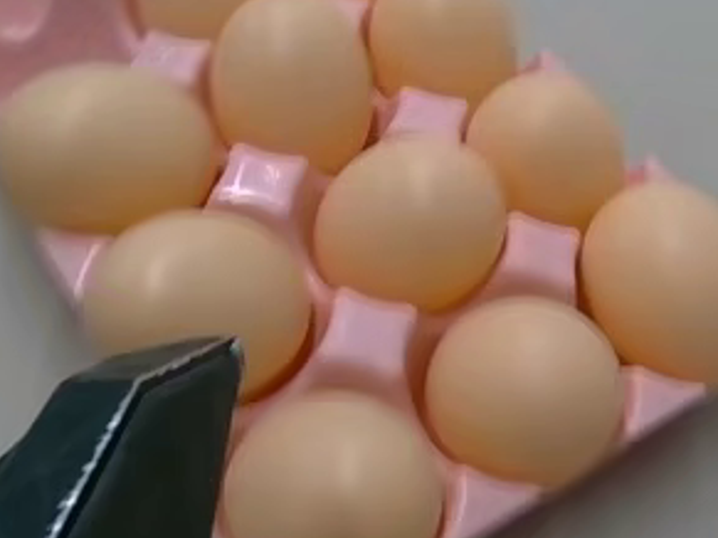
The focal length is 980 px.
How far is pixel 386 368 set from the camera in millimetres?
196

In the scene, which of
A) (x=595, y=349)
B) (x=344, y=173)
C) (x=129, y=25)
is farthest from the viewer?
(x=129, y=25)

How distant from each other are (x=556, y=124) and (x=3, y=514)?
17.9cm

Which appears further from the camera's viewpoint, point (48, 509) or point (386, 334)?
point (386, 334)

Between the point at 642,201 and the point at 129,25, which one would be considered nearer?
the point at 642,201

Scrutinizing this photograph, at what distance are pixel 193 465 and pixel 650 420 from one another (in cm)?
13.5

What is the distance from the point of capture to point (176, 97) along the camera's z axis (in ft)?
0.747

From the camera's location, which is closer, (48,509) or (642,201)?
(48,509)

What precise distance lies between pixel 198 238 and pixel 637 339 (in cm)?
9.3

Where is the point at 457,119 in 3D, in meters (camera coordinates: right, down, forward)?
(0.025, -0.037, 0.241)

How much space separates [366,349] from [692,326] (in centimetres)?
6.9

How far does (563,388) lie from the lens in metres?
0.181

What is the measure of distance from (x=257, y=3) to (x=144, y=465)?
0.608ft

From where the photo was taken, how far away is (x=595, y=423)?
18.6 cm

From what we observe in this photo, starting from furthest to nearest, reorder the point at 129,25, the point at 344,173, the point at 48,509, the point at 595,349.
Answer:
the point at 129,25 → the point at 344,173 → the point at 595,349 → the point at 48,509

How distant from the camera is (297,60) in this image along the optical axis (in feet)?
0.755

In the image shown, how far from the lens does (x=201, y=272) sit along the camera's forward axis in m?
0.190

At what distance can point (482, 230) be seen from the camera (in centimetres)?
20.9

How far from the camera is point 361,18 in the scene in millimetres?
265

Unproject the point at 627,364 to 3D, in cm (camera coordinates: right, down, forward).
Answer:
(5.9, 2.1, 20.9)

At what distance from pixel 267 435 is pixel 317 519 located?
2.0cm

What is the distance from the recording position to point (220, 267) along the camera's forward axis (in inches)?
7.55

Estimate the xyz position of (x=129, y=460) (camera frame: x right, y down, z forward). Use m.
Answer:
(-0.016, 0.014, 0.071)
